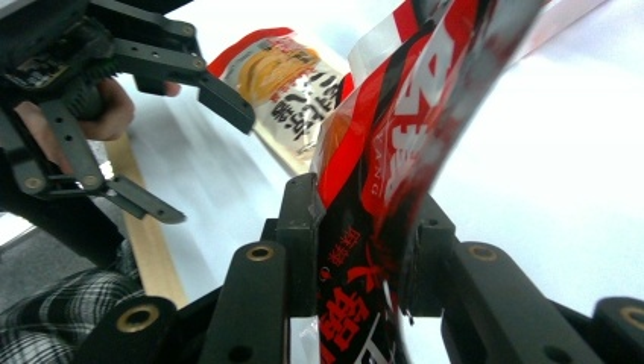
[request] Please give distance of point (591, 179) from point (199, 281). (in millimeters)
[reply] 243mm
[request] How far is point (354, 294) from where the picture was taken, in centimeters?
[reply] 8.1cm
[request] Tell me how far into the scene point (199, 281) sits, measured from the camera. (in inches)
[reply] 8.2in
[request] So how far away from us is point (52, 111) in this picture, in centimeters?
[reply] 16.1cm
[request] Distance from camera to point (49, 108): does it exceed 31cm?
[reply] No
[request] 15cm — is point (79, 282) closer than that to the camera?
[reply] No
